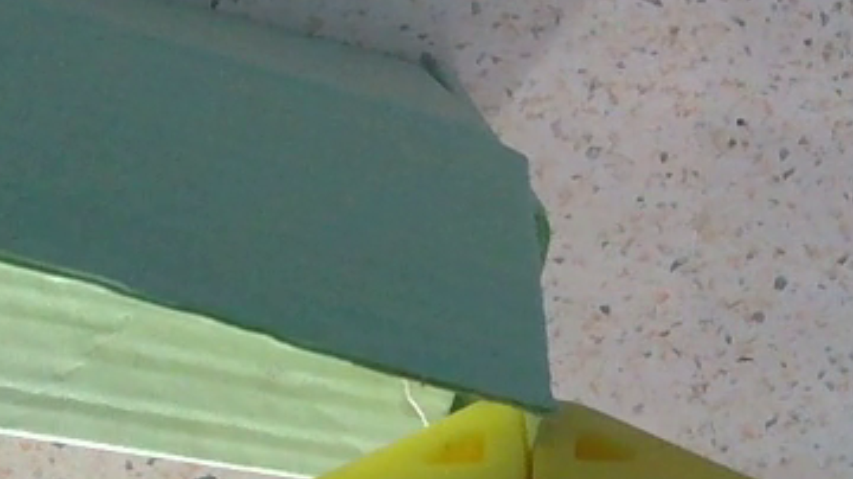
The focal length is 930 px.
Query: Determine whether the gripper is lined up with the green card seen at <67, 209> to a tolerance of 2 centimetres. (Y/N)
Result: N
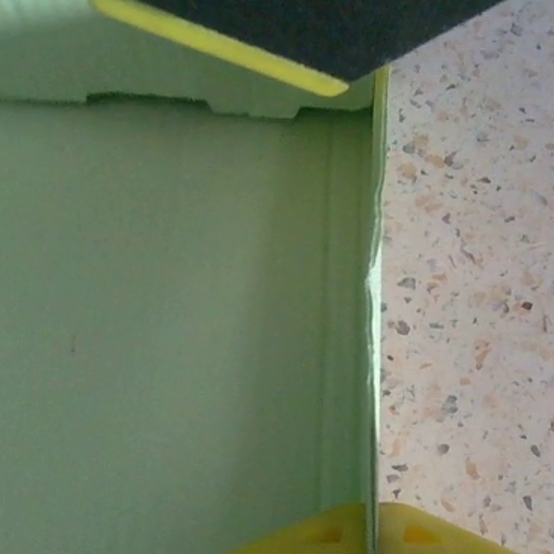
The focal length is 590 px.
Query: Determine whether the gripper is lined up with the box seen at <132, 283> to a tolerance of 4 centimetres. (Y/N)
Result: N
